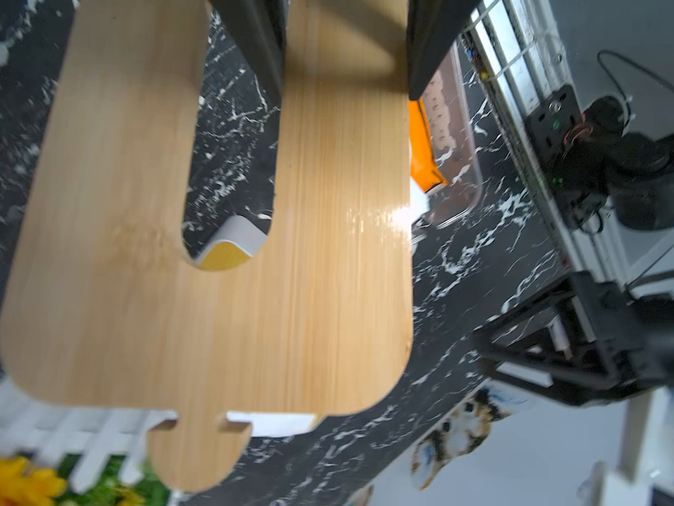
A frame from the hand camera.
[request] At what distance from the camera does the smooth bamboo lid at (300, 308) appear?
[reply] Roughly 81 millimeters.
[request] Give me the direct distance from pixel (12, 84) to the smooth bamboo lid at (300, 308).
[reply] Around 351 millimeters, point to point.
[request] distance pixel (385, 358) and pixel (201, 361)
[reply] Straight line: 51 millimeters.
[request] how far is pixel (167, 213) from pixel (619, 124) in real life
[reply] ~567 millimeters
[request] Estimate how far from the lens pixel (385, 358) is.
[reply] Pixel (385, 358) sits about 78 millimeters away.
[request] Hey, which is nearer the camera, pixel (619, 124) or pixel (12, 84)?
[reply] It looks like pixel (12, 84) is nearer.
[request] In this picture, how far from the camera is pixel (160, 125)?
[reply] It's 88 millimeters away.
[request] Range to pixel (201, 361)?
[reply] Estimated at 79 millimeters.
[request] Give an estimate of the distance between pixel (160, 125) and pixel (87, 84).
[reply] Roughly 27 millimeters.
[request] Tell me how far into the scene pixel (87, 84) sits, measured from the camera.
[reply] The depth is 90 millimeters.
